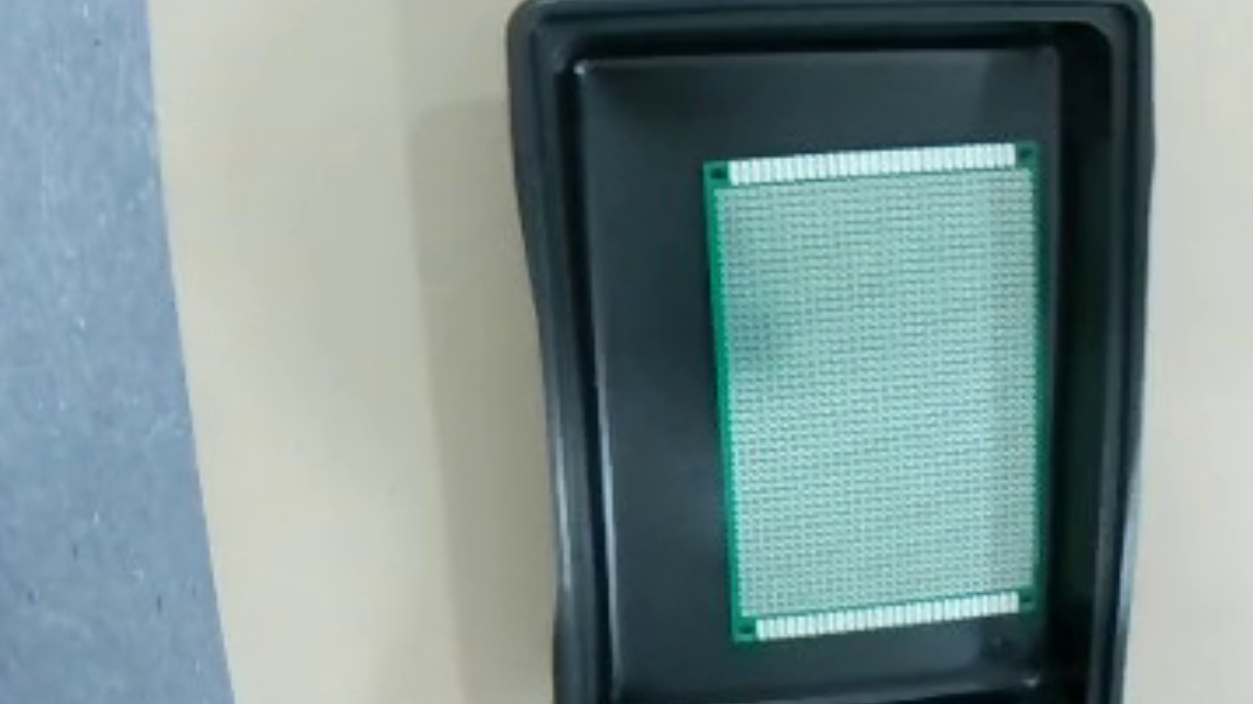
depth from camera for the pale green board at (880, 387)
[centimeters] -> It's about 29.5 cm away.
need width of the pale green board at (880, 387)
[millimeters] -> Around 81 mm across.
